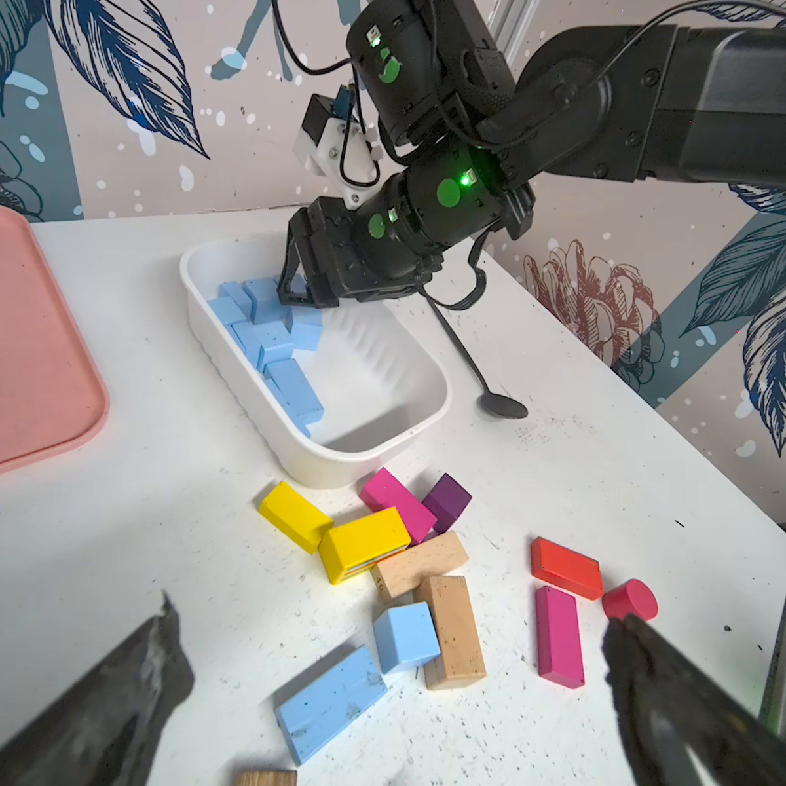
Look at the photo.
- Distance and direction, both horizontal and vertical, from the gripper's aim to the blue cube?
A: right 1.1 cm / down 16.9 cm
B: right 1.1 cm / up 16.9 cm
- A
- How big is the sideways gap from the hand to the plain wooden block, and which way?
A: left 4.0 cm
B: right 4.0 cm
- B
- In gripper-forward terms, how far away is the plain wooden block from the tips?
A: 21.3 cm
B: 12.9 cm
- B
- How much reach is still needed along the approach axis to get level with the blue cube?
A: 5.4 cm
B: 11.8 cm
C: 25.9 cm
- B
